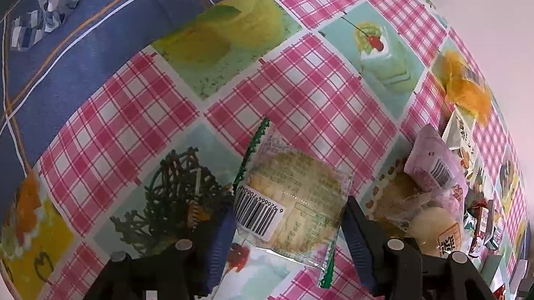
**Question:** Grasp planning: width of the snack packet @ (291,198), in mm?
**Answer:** 54 millimeters

